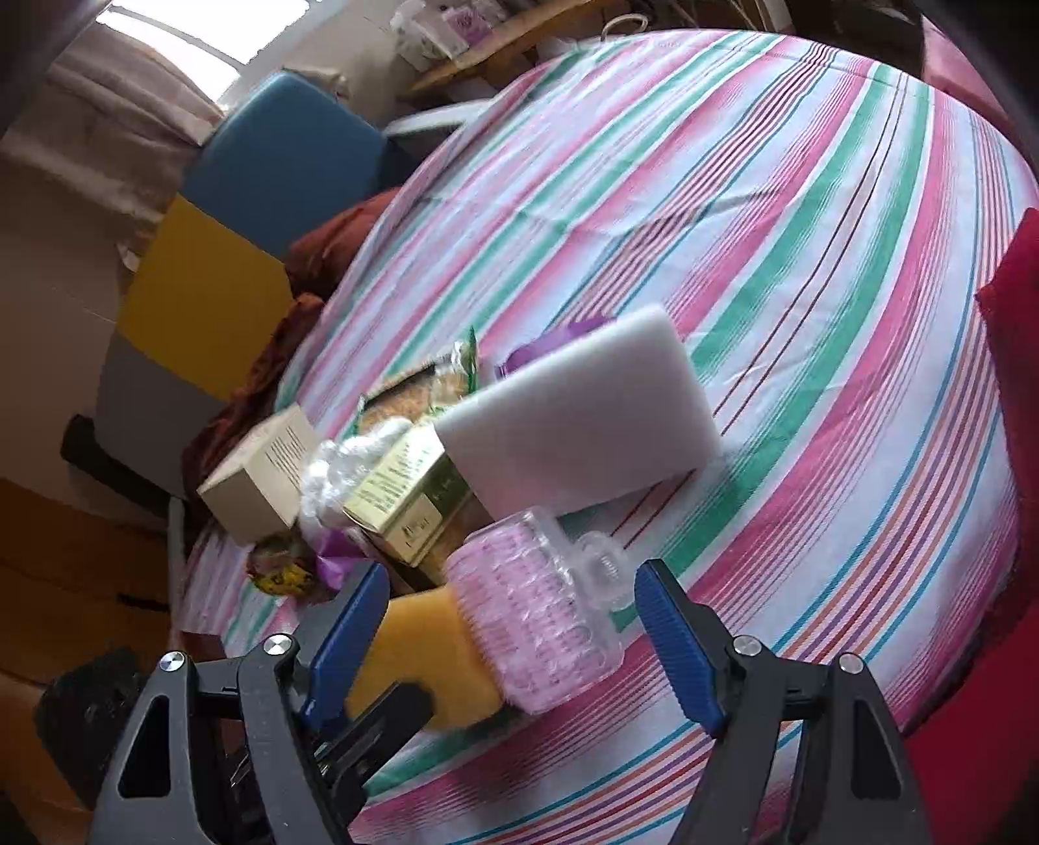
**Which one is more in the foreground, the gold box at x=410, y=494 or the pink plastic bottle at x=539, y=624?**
the pink plastic bottle

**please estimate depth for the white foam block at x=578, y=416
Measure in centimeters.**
about 13.5cm

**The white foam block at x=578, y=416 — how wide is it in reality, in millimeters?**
about 59mm

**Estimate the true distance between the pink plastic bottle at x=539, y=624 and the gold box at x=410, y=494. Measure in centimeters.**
about 7.5cm

